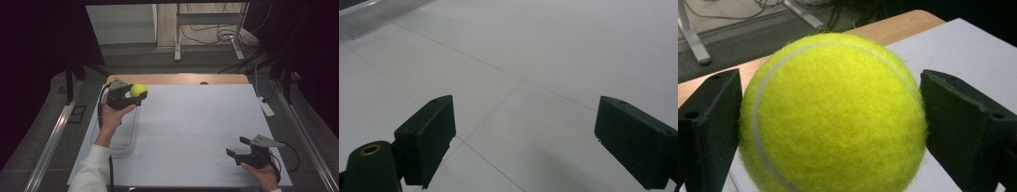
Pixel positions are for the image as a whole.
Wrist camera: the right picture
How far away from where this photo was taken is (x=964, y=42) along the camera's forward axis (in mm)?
563

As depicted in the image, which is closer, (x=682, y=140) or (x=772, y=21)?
(x=682, y=140)

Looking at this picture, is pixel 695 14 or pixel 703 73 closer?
pixel 703 73

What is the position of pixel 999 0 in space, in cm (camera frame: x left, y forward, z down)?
(-63.5, 125.1, -40.2)

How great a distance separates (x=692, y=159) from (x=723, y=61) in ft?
5.076

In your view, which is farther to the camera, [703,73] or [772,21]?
[772,21]

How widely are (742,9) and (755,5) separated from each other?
111 millimetres

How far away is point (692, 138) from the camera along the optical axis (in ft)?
0.227

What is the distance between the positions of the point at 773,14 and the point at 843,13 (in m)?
0.521

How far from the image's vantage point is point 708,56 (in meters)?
1.399

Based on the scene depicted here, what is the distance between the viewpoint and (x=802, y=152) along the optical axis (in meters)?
0.083

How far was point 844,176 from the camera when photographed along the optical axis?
0.084 meters

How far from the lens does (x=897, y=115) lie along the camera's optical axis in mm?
92

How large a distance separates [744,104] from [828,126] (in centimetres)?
3.6

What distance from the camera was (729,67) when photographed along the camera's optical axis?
1.424m

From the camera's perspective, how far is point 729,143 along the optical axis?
3.48 inches

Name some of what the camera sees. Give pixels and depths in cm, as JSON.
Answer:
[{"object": "yellow tennis ball", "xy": [832, 126], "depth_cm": 8.3}]

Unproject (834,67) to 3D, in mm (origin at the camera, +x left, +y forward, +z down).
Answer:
(5, 90, -9)
